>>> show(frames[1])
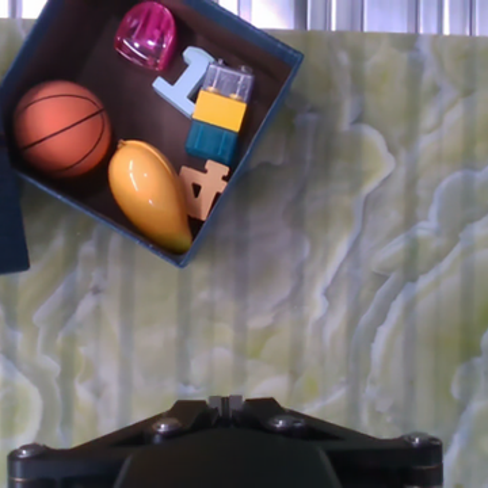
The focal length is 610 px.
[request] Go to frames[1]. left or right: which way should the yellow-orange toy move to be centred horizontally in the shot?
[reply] Right
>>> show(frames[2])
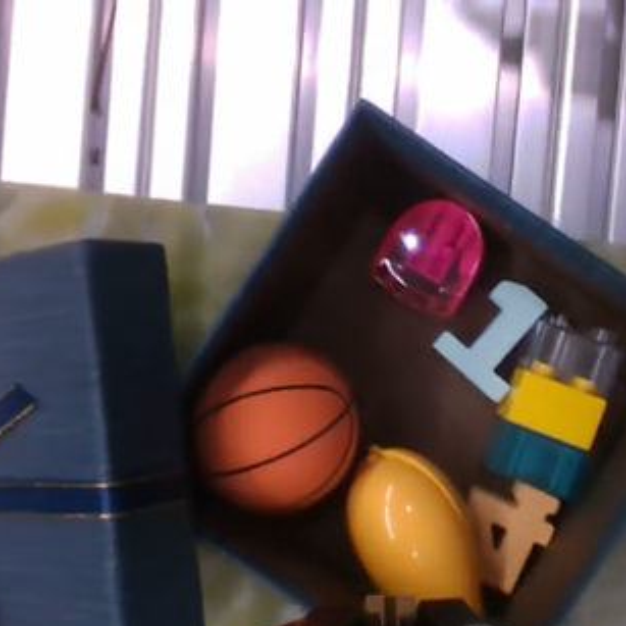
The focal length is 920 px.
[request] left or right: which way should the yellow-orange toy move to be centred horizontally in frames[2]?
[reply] Left
